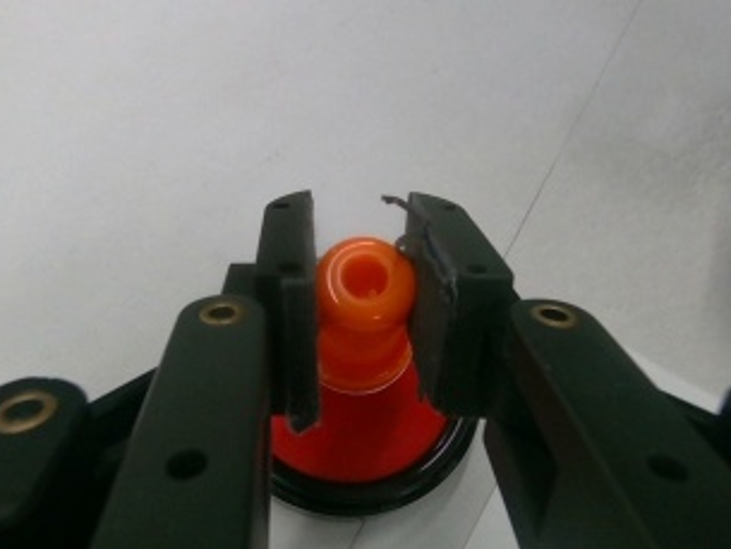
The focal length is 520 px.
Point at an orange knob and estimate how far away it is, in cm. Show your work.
Pixel: (363, 272)
Edges: (365, 238), (365, 391)
Span in pixels = 391 - 238 = 153 px
Real span ≈ 3.1 cm
Distance = focal length * real span / span in pixels = 520 * 3.1 / 153 = 10.5 cm
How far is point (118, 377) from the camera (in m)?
0.140
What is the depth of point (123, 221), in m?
0.168
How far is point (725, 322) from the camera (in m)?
0.156
